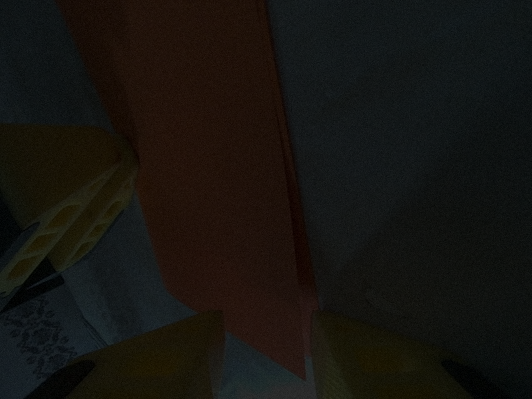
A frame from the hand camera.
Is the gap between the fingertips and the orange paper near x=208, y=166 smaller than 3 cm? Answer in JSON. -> {"value": false}
